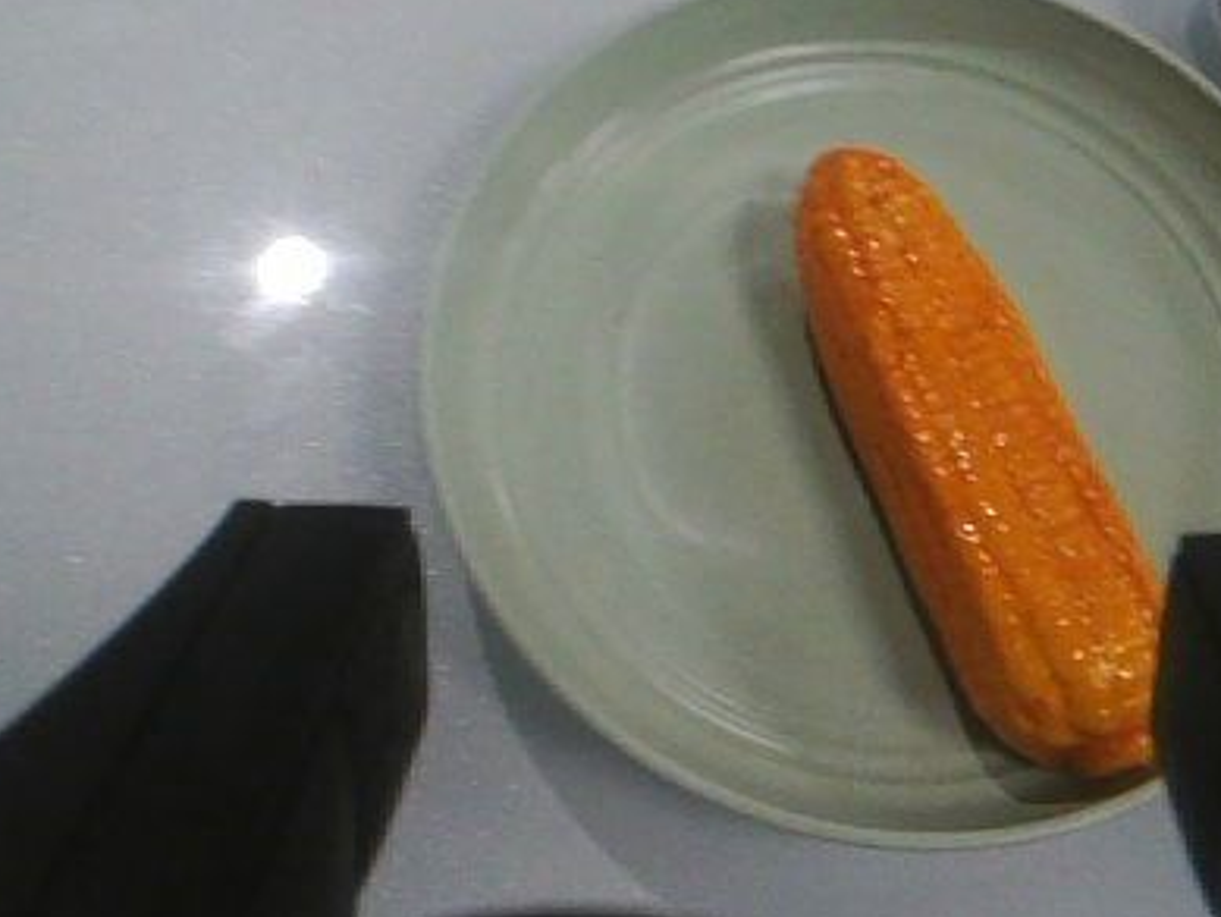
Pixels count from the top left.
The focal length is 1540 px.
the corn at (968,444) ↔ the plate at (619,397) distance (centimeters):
7.7
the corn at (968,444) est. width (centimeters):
4.1
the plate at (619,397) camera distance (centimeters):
32.2
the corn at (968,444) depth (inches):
11.3
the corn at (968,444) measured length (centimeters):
13.3
